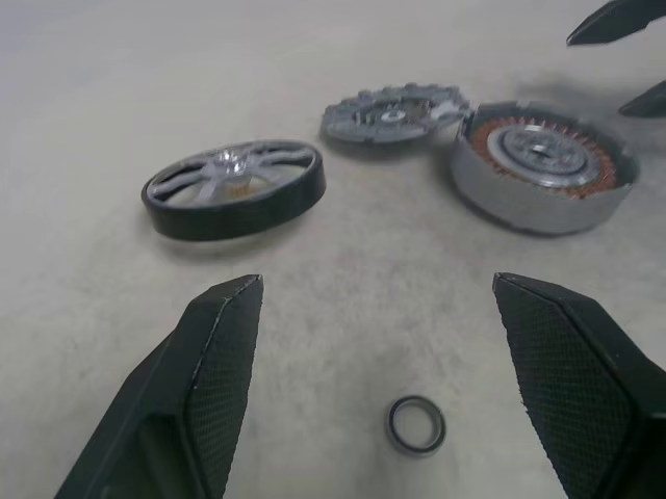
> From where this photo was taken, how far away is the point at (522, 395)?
8.7 centimeters.
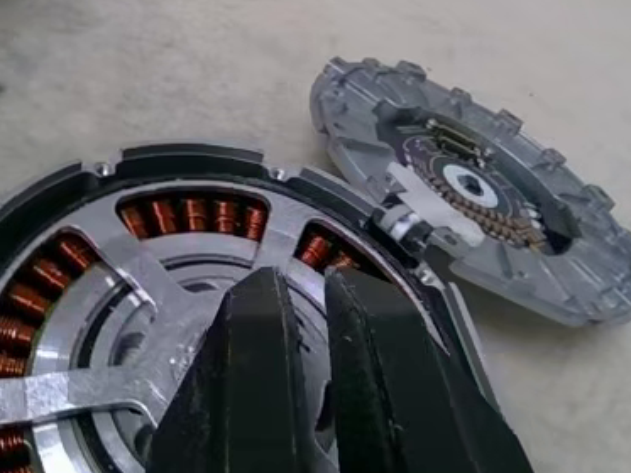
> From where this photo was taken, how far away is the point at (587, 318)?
14.3 centimeters.
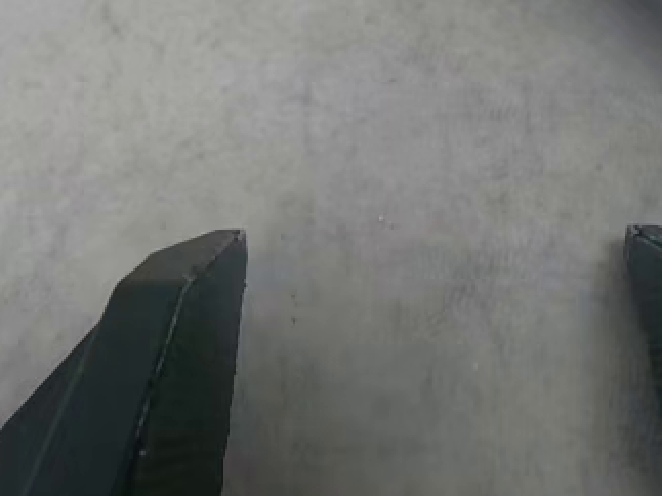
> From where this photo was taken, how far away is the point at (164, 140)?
12.6 centimeters.
